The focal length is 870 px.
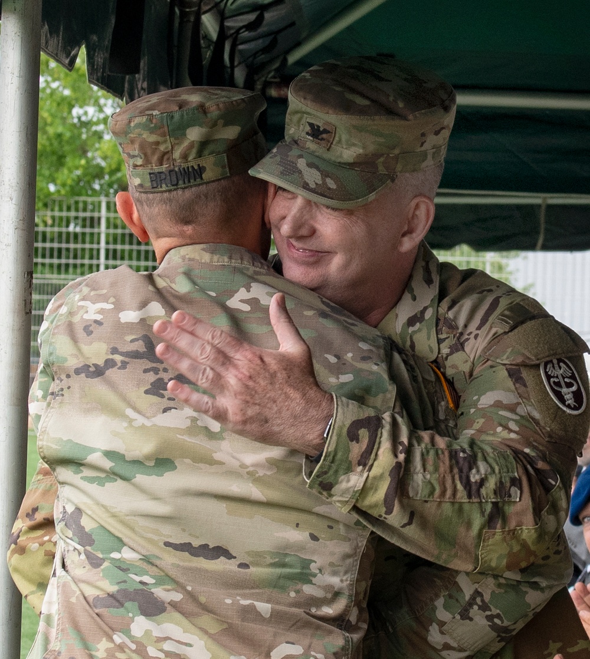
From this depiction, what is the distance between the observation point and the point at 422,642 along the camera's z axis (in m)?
1.92

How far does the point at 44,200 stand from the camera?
20.8m

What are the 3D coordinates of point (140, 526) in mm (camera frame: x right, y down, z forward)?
(-283, 360, 1598)

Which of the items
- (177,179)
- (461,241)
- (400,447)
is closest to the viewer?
(400,447)

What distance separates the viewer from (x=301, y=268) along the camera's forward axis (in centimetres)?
220

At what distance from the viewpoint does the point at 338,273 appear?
2207mm

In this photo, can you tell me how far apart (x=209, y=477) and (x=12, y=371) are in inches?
28.9

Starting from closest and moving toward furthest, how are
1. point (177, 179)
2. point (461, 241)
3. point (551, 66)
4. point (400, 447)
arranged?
point (400, 447)
point (177, 179)
point (551, 66)
point (461, 241)

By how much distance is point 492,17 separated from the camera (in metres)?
3.63

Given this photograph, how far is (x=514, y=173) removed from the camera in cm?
552

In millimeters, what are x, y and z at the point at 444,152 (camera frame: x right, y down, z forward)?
(400, -474, 2336)

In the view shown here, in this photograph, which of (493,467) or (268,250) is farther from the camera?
(268,250)

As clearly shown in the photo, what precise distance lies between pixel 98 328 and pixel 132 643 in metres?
0.58

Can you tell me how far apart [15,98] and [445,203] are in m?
4.69

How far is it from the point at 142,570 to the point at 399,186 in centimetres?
117

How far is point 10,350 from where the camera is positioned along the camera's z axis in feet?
6.78

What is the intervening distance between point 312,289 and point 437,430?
542 millimetres

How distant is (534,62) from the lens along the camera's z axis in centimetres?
414

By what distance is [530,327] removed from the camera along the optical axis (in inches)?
75.5

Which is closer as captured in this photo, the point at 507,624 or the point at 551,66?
the point at 507,624

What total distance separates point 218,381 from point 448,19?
2734 millimetres

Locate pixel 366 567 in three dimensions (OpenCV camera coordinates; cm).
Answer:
(14, 46, 170)

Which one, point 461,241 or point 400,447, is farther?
point 461,241
